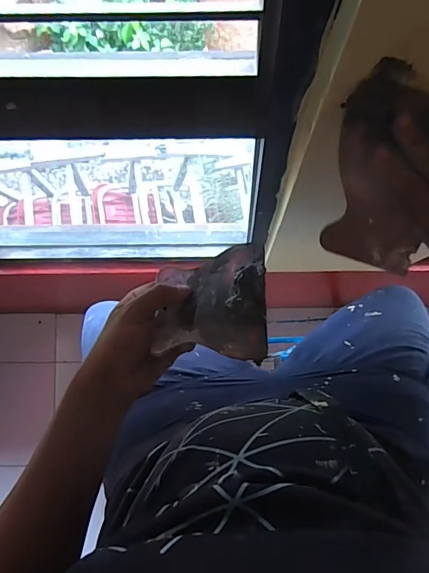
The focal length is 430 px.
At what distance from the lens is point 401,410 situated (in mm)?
504

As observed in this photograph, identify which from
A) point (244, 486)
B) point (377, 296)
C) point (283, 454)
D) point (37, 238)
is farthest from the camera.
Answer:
point (37, 238)

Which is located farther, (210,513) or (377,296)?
(377,296)

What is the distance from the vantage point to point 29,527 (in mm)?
335

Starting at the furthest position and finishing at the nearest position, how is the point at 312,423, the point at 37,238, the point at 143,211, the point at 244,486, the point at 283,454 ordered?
the point at 143,211 → the point at 37,238 → the point at 312,423 → the point at 283,454 → the point at 244,486

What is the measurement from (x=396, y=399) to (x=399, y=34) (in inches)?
23.80

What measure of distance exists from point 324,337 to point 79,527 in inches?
15.24

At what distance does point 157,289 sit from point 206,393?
0.659 ft

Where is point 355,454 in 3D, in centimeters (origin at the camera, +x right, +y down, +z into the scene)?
(11.1, 13.5, 32.7)

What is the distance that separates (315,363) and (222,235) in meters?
0.66

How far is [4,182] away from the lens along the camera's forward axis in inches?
101.02

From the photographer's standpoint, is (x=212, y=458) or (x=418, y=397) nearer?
(x=212, y=458)

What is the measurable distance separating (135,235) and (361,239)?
871 mm

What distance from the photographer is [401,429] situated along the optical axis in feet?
1.57

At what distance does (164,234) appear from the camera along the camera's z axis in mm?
1179

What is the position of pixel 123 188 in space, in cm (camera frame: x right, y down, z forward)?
(-44.9, -46.6, 220.5)

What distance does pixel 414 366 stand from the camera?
555 millimetres

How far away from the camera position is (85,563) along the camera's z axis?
24.2cm

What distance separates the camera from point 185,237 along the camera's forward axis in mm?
1172

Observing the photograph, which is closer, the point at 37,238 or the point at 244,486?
the point at 244,486

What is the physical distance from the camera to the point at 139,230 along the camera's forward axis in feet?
3.91

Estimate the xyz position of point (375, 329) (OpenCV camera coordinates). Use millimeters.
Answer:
(233, 67, 611)

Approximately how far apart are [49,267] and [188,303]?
96.0 cm
